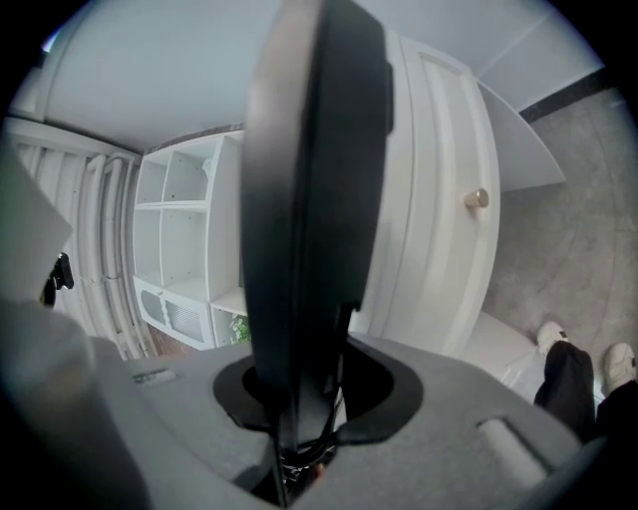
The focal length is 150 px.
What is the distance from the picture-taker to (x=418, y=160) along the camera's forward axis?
0.419 feet

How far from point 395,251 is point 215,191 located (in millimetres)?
657

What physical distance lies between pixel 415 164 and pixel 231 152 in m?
0.71

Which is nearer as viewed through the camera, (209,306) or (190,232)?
(209,306)

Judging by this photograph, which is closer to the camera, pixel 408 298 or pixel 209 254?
pixel 408 298

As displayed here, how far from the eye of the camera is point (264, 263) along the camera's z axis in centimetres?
4.2

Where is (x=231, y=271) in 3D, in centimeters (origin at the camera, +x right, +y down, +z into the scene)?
(-47.1, 8.1, 73.8)

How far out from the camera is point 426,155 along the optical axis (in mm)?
126

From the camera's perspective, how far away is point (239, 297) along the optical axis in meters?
0.65

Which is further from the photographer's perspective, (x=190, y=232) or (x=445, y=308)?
(x=190, y=232)

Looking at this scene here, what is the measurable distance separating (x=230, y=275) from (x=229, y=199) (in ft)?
1.26

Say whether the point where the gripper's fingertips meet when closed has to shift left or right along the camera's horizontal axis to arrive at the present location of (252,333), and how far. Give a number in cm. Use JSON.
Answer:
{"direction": "left", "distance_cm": 1.8}

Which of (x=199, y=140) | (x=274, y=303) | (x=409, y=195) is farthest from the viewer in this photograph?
(x=199, y=140)

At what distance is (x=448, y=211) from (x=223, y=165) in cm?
72.7

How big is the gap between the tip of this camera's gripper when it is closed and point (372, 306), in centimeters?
9.1

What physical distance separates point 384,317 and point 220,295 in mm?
725

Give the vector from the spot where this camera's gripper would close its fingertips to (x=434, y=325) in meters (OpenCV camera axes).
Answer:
(0.152, 0.035, 0.049)

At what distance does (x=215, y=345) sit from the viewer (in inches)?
23.63

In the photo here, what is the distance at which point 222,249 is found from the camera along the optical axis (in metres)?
0.63

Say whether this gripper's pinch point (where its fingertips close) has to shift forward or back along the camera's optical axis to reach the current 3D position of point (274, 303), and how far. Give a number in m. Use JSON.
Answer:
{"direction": "back", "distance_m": 0.061}

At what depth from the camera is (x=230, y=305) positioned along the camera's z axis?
0.57m

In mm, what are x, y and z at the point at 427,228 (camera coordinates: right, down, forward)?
(113, -29, 138)

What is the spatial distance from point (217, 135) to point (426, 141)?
0.73 meters

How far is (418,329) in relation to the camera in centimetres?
15.7

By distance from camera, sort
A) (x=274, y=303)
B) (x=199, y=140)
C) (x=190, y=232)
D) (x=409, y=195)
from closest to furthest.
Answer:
(x=274, y=303) → (x=409, y=195) → (x=199, y=140) → (x=190, y=232)

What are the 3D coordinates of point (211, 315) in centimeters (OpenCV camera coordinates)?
(-48.9, 26.7, 57.2)

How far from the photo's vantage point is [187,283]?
631 millimetres
